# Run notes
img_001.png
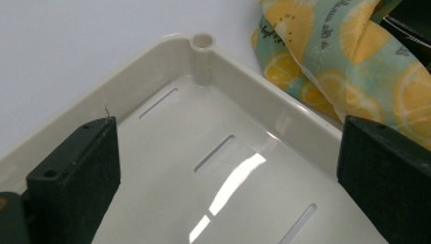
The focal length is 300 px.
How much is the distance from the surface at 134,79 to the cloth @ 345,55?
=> 12.3 centimeters
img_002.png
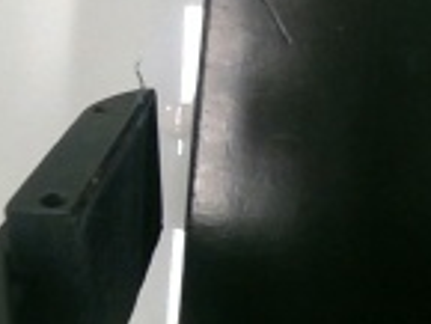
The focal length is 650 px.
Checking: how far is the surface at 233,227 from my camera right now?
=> 7.4 centimeters
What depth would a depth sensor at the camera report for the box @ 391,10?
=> 7.0 centimeters
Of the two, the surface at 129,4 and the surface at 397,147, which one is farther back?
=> the surface at 129,4
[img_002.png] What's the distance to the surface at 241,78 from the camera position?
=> 7.3 centimeters
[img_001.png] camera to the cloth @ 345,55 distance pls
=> 15.2 centimeters
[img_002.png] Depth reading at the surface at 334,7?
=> 7.0 centimeters
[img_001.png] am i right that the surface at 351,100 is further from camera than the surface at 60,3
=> no
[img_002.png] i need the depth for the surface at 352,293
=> 7.3 centimeters
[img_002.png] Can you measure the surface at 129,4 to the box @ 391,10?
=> 7.6 centimeters
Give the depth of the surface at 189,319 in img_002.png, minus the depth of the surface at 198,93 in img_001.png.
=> -13.4 centimeters
